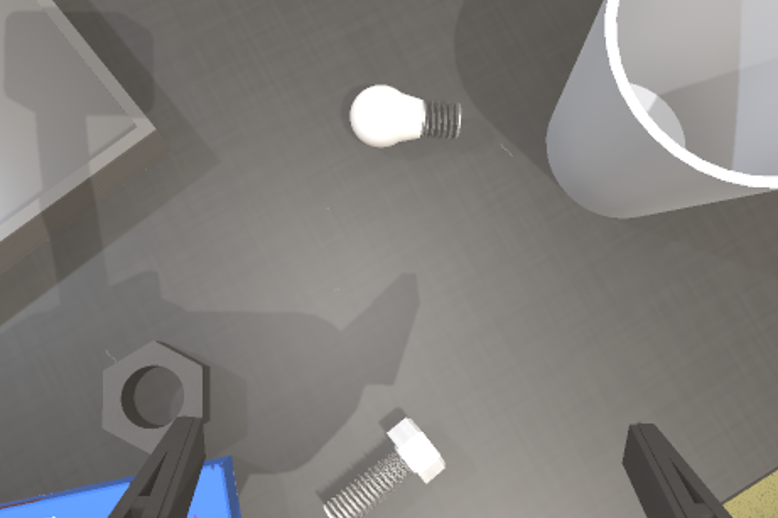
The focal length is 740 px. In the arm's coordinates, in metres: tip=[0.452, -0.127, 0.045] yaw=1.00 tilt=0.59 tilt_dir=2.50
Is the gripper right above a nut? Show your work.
Nut: at (125, 385)
Spot straight below the gripper: (377, 409)
Offset right in the image ~ -0.084 m
Offset up in the image ~ 0.008 m
Image right, in the arm's axes = (cos(yaw), sin(yaw)) = (cos(1.00), sin(1.00)) = (0.540, 0.841)
Image up, in the arm's axes = (-sin(yaw), cos(yaw)) = (-0.841, 0.540)
Move = offset right * image right + offset up * image up = -0.084 * (0.540, 0.841) + 0.008 * (-0.841, 0.540) = (-0.052, -0.066) m
Goal = tip + move = (0.452, -0.127) + (-0.052, -0.066) = (0.400, -0.193) m
Length of the move = sqrt((-0.052)**2 + (-0.066)**2) = 0.084 m
Lined up (within 0.02 m)? 0.084 >= 0.02, so no
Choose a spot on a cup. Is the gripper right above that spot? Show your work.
Cup: at (694, 71)
Spot straight below the gripper: (377, 409)
Offset right in the image ~ 0.111 m
Offset up in the image ~ 0.121 m
Image right, in the arm's axes = (cos(yaw), sin(yaw)) = (cos(1.00), sin(1.00)) = (0.540, 0.841)
Image up, in the arm's axes = (-sin(yaw), cos(yaw)) = (-0.841, 0.540)
Move = offset right * image right + offset up * image up = 0.111 * (0.540, 0.841) + 0.121 * (-0.841, 0.540) = (-0.042, 0.159) m
Goal = tip + move = (0.452, -0.127) + (-0.042, 0.159) = (0.410, 0.032) m
Length of the move = sqrt((-0.042)**2 + 0.159**2) = 0.164 m
Lined up (within 0.02 m)? 0.164 >= 0.02, so no
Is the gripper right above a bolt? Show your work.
Bolt: at (387, 474)
Spot straight below the gripper: (377, 409)
Offset right in the image ~ 0.003 m
Offset up in the image ~ -0.021 m
Image right, in the arm's axes = (cos(yaw), sin(yaw)) = (cos(1.00), sin(1.00)) = (0.540, 0.841)
Image up, in the arm's axes = (-sin(yaw), cos(yaw)) = (-0.841, 0.540)
Move = offset right * image right + offset up * image up = 0.003 * (0.540, 0.841) + (-0.021) * (-0.841, 0.540) = (0.019, -0.009) m
Goal = tip + move = (0.452, -0.127) + (0.019, -0.009) = (0.471, -0.136) m
Length of the move = sqrt(0.019**2 + (-0.009)**2) = 0.021 m
Lined up (within 0.02 m)? 0.021 >= 0.02, so no
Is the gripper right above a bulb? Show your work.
Bulb: at (400, 117)
Spot straight below the gripper: (377, 409)
Offset right in the image ~ 0.006 m
Offset up in the image ~ 0.102 m
Image right, in the arm's axes = (cos(yaw), sin(yaw)) = (cos(1.00), sin(1.00)) = (0.540, 0.841)
Image up, in the arm's axes = (-sin(yaw), cos(yaw)) = (-0.841, 0.540)
Move = offset right * image right + offset up * image up = 0.006 * (0.540, 0.841) + 0.102 * (-0.841, 0.540) = (-0.083, 0.060) m
Goal = tip + move = (0.452, -0.127) + (-0.083, 0.060) = (0.369, -0.067) m
Length of the move = sqrt((-0.083)**2 + 0.060**2) = 0.102 m
Lined up (within 0.02 m)? 0.102 >= 0.02, so no
